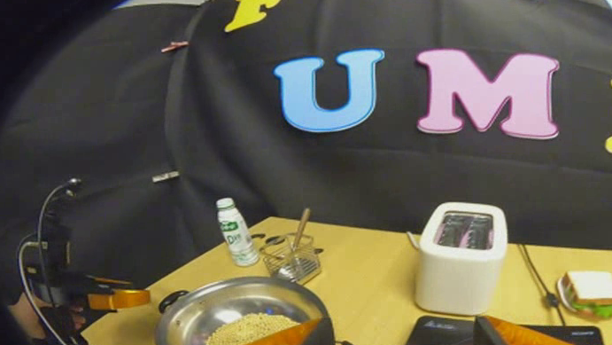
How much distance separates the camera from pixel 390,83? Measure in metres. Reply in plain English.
Somewhere near 0.684m.

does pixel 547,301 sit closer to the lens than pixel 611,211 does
Yes

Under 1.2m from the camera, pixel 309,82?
Yes

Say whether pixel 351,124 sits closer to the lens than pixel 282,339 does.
No

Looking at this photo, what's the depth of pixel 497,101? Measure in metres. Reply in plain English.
Close to 0.520m.

